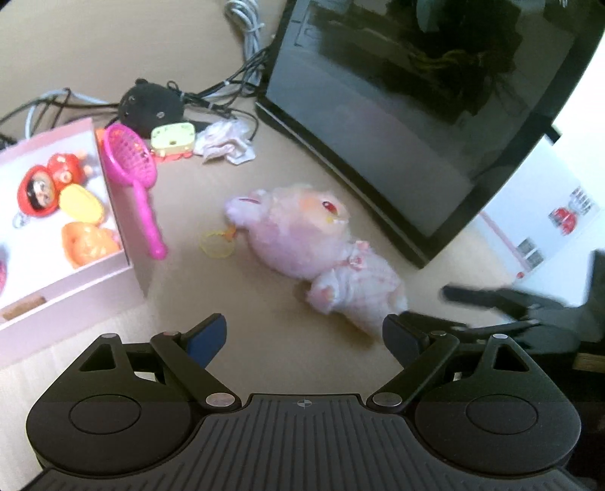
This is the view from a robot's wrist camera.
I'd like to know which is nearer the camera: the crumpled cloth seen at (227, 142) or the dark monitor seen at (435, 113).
The dark monitor, it seems.
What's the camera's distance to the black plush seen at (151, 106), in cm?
The depth is 26.7cm.
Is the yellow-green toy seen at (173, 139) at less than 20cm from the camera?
No.
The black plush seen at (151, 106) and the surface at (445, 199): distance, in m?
Just about 0.345m.
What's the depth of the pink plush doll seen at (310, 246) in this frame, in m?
Approximately 0.214m.
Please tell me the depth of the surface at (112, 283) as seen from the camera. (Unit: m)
It's roughly 0.152m from the lens.
